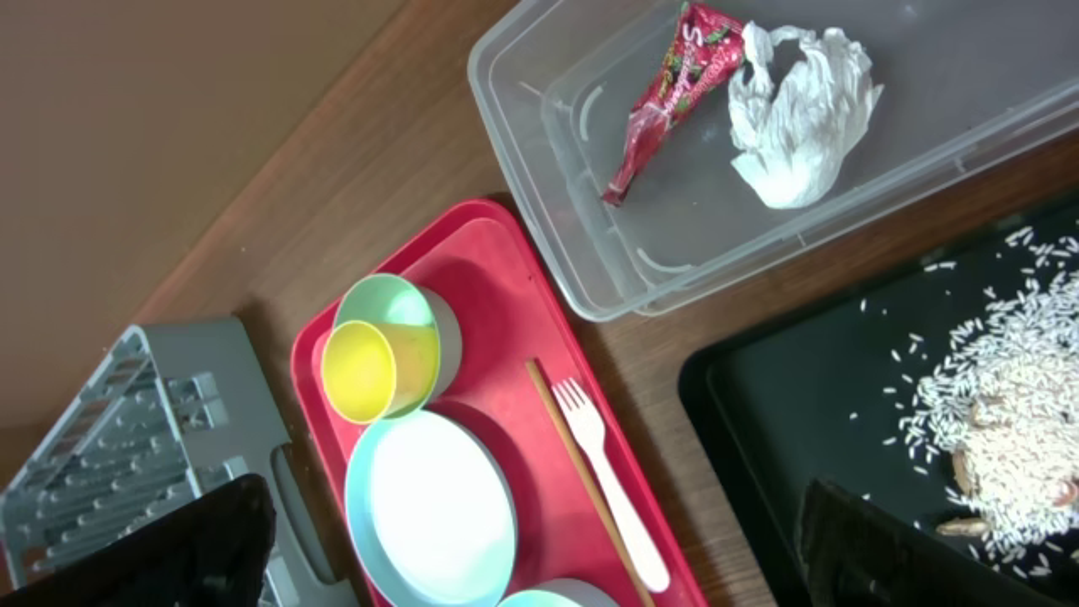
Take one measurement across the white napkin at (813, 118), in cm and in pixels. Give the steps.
Real span ≈ 7.3 cm
Opposite edges: (730, 112), (867, 123)
Span in the image = √((867 − 730)² + (123 − 112)²) = 137 px
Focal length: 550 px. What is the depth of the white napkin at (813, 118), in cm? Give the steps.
Depth = focal length × real span ÷ span in the image = 550 × 7.3 ÷ 137 = 29.3 cm
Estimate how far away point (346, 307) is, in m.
0.46
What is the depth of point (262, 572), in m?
0.09
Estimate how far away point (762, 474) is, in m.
0.35
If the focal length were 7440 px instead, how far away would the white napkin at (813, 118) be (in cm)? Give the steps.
Depth = focal length × real span ÷ span in the image = 7440 × 7.3 ÷ 137 = 396.4 cm
